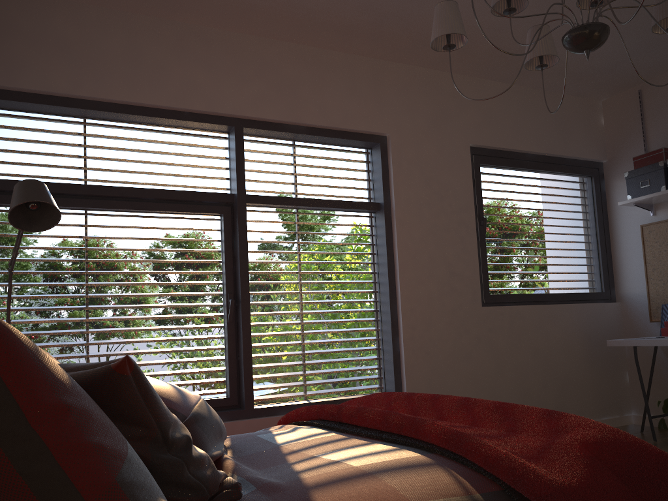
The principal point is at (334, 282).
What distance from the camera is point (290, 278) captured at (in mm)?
3964

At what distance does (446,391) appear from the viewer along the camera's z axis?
13.8 ft

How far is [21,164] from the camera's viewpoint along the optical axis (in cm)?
331

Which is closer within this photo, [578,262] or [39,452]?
[39,452]

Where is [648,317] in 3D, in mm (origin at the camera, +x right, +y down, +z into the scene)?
(2669, 298, 4907)

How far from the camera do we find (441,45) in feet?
8.47

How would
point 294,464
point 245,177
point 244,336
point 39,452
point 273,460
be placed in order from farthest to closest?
1. point 245,177
2. point 244,336
3. point 273,460
4. point 294,464
5. point 39,452

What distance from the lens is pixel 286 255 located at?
13.0 ft

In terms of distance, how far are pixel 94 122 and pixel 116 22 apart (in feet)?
2.00

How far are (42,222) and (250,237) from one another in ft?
5.18

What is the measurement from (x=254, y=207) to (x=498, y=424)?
249cm

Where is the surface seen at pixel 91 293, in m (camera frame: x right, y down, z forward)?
(-1.43, 0.07, 3.40)

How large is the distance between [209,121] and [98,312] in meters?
1.38

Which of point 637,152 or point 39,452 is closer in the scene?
point 39,452

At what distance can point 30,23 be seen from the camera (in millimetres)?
3247

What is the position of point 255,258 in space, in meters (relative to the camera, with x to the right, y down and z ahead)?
(-0.53, -0.16, 3.87)

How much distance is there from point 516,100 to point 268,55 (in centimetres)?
219

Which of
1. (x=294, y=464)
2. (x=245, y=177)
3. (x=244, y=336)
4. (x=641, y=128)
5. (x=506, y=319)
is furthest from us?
(x=641, y=128)

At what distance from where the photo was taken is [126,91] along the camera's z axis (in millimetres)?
3438

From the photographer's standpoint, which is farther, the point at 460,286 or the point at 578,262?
the point at 578,262

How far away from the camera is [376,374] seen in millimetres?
4175

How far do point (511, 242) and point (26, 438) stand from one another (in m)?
4.40

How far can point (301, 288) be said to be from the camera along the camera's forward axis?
399 centimetres
